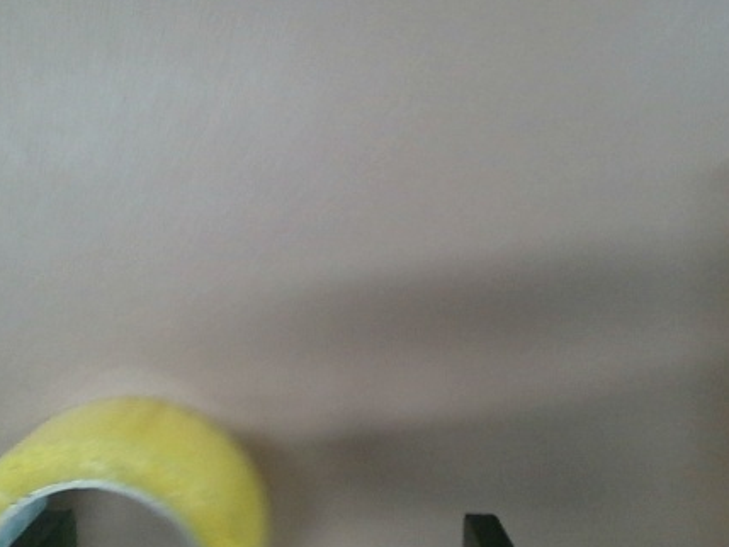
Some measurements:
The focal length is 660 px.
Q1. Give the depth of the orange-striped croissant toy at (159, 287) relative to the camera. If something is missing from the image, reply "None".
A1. None

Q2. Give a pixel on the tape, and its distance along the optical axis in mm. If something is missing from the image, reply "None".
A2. (140, 466), 191 millimetres

